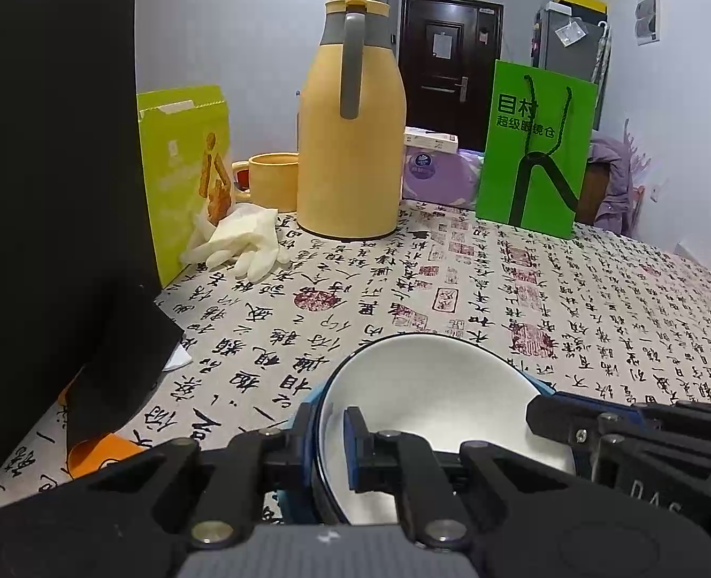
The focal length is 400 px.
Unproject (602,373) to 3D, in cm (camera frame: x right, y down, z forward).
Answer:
(22.9, 7.3, 31.3)

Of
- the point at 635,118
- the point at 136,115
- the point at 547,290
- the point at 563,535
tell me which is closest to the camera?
the point at 563,535

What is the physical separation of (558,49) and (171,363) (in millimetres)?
3268

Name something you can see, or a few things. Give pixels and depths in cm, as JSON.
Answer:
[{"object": "green bag", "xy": [535, 147], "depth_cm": 56.6}, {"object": "glove", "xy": [241, 246], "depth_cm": 43.5}, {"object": "white bowl", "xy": [439, 389], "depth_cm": 17.9}, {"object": "mug", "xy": [273, 180], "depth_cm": 57.1}, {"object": "tall black paper bag", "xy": [12, 202], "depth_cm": 17.6}, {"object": "lime box", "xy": [188, 174], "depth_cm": 39.6}]

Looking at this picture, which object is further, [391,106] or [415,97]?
[415,97]

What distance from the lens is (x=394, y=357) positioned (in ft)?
0.562

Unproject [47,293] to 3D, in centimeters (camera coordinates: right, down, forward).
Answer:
(-21.4, -0.1, 21.9)

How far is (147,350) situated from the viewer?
274 millimetres

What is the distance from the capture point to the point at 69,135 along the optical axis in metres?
0.213

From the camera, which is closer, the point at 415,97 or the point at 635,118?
the point at 635,118

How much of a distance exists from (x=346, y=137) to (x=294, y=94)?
99.78 inches

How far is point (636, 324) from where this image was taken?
0.394m

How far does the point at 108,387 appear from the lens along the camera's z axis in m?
0.241

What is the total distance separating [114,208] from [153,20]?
346.4 cm

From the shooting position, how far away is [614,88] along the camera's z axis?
2167 mm

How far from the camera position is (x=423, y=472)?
0.080 m

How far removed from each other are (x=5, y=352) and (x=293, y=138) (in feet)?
9.352

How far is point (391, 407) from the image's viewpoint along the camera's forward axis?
0.564 ft
